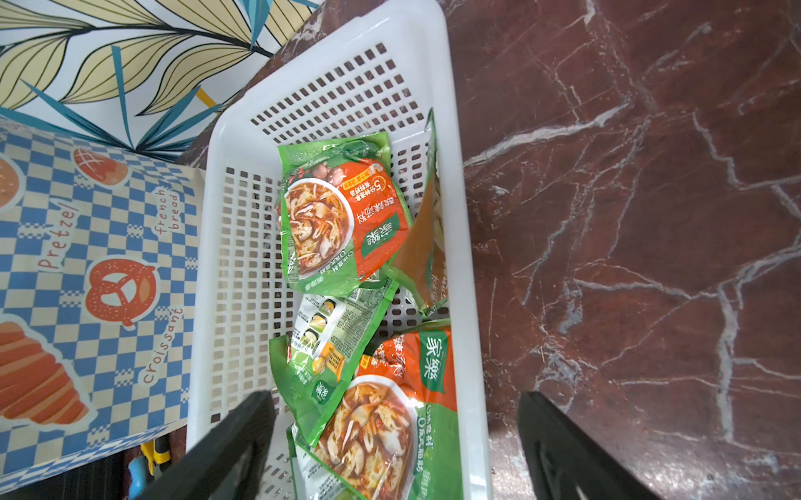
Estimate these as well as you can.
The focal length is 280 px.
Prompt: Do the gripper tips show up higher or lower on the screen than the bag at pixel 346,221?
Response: The gripper tips are lower in the shot.

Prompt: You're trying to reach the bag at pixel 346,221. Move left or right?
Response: Looks like left.

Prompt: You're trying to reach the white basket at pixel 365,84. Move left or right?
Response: Looks like left.

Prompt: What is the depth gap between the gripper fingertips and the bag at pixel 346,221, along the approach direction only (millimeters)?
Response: 181 mm from the fingertips.

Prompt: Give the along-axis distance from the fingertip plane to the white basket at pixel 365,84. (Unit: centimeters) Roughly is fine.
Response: I'd say 22 cm.

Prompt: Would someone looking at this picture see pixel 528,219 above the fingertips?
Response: Yes.

